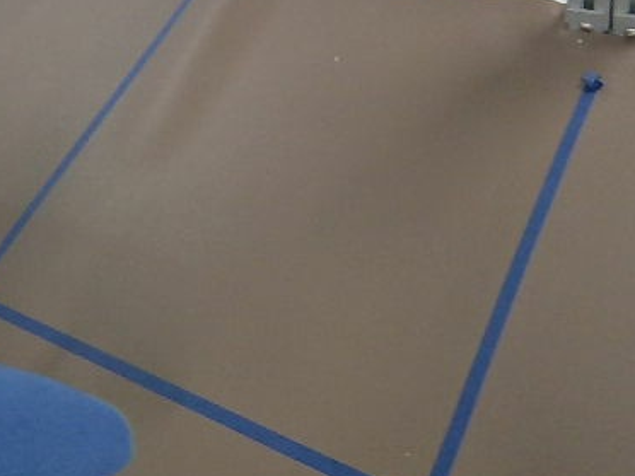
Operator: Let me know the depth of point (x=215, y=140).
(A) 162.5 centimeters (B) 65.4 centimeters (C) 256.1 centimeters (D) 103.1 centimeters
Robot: B
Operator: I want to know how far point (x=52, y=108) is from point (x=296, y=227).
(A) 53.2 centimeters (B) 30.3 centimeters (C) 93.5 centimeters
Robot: B
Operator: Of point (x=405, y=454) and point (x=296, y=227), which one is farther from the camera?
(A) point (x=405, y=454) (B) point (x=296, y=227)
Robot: B
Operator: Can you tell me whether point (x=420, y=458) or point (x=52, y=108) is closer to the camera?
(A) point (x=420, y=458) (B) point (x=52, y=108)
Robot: A
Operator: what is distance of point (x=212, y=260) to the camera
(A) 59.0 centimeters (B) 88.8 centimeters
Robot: A
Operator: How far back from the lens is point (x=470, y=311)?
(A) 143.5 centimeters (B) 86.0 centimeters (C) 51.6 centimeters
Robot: C
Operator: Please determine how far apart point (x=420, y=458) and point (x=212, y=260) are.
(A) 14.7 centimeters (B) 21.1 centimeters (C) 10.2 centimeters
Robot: B
